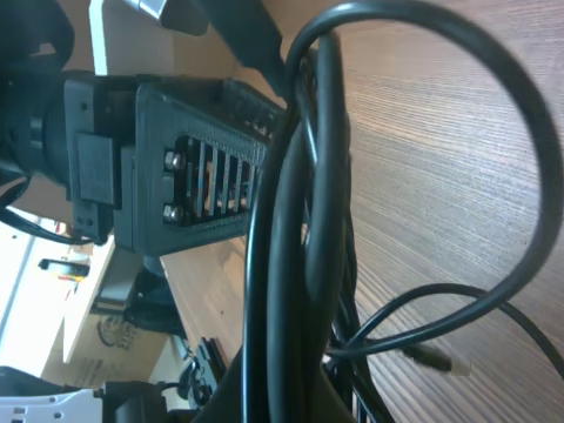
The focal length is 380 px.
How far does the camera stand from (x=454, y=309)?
0.915ft

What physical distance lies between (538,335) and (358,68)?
33.9 centimetres

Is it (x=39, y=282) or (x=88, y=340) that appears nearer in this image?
(x=39, y=282)

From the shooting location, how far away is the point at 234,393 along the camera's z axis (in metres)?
0.062

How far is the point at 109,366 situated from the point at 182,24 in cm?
290.9

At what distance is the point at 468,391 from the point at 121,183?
0.832 feet

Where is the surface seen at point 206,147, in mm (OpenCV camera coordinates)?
(-27, -23, 136)

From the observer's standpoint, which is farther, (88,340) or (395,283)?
(88,340)

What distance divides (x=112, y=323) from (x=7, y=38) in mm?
2672

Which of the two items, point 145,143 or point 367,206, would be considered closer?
point 145,143

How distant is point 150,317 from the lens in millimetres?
2174

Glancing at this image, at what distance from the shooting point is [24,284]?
2251mm

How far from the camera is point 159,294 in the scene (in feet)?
7.054

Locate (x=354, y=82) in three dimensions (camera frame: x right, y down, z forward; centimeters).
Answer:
(8.6, -15.4, 45.5)

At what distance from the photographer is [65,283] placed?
2.317 meters

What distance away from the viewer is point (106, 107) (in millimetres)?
133

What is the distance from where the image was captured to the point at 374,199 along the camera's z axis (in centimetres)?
37.5
